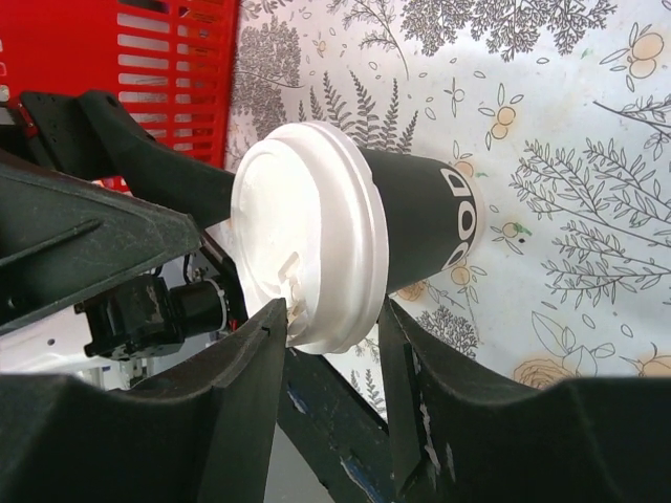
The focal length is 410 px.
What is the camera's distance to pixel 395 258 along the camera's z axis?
176 mm

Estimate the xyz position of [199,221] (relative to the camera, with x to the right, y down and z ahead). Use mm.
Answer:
(-82, -21, 249)

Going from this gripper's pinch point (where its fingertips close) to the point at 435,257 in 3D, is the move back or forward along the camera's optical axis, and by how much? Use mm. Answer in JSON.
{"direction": "forward", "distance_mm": 52}

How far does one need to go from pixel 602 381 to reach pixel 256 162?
0.534 feet

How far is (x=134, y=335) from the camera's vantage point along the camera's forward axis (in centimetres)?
40.0

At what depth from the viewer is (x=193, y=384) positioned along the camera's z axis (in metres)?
0.073

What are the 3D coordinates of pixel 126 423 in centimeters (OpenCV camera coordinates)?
(-2.3, 1.8, 4.4)

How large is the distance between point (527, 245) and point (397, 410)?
0.461 ft

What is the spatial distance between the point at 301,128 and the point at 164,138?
27.9cm

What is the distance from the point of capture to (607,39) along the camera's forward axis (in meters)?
0.171

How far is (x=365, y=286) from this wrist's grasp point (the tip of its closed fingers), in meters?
0.015

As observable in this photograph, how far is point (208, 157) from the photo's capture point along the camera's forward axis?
1.441 ft

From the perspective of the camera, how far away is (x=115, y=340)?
39.7cm

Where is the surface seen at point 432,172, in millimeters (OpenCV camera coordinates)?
(48, -42, 205)

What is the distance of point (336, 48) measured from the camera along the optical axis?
11.67 inches

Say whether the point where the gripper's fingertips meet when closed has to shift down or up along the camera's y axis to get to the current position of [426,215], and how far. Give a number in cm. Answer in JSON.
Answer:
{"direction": "up", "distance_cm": 3.8}

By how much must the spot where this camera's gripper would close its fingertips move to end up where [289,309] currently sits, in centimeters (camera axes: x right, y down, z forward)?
(-1.7, 0.3, 1.8)

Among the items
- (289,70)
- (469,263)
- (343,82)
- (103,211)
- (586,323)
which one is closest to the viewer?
(103,211)

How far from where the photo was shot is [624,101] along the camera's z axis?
0.169 m

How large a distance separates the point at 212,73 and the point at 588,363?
1.272 ft

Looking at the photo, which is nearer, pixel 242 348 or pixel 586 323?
pixel 242 348

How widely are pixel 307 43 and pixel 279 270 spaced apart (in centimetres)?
22.8

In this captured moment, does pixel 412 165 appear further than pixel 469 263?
No

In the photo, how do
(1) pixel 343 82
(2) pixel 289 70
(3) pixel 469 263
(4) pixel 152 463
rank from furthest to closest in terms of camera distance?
(2) pixel 289 70 > (1) pixel 343 82 > (3) pixel 469 263 > (4) pixel 152 463

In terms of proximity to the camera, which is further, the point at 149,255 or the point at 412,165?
the point at 412,165

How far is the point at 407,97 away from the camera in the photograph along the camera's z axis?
0.254 metres

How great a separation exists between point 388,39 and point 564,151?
0.134 metres
